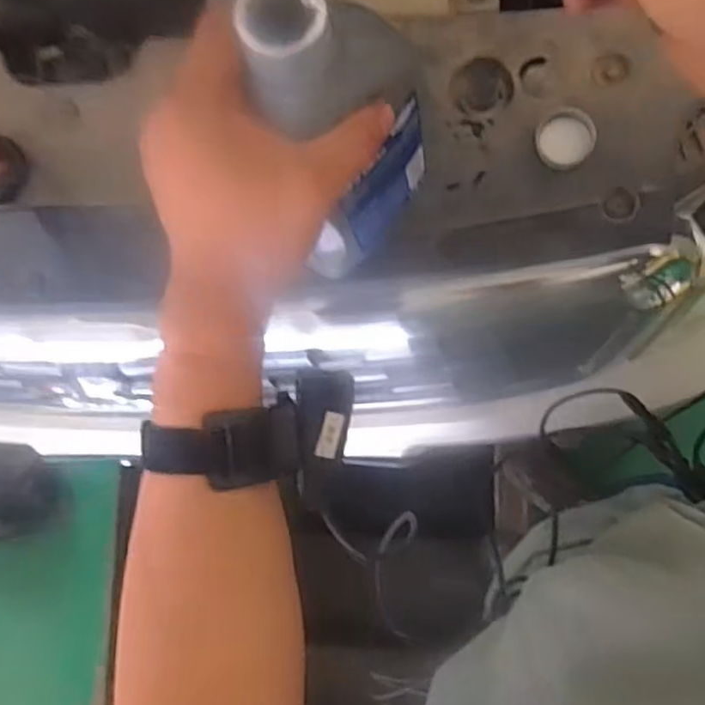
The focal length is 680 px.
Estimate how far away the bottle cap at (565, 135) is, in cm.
48.4
